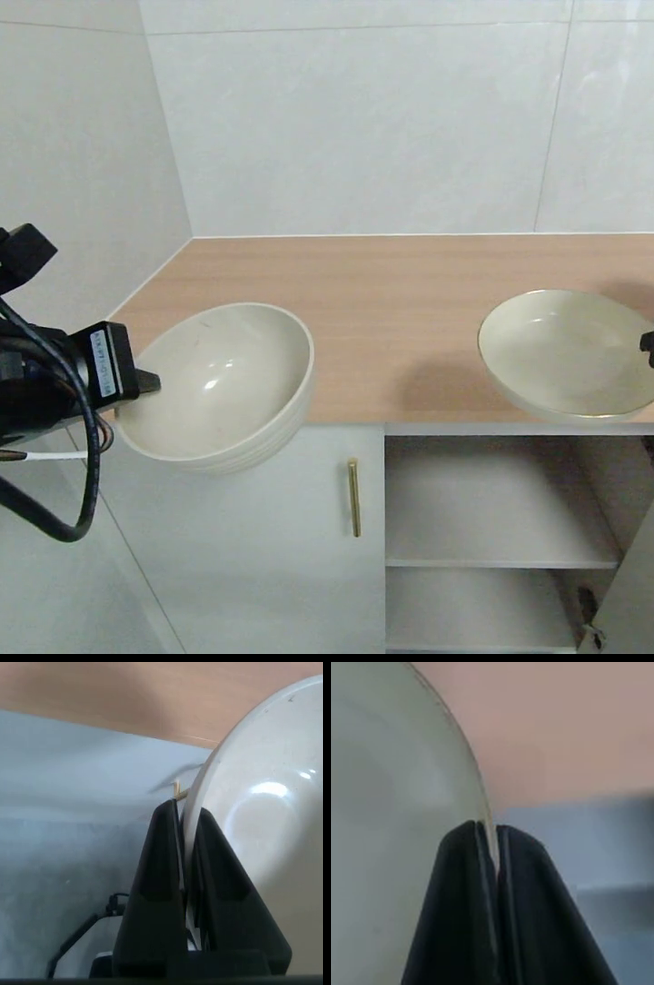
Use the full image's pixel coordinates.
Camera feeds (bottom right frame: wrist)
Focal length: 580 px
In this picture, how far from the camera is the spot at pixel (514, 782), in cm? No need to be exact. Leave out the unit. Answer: 29
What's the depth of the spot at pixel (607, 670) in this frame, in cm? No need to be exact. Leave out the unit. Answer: 30
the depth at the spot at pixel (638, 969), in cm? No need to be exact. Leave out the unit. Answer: 100
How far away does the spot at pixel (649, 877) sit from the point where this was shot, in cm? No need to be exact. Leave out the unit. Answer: 63
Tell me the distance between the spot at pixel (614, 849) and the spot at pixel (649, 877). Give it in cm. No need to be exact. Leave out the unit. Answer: 5
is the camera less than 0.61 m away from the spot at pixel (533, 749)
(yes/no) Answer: yes
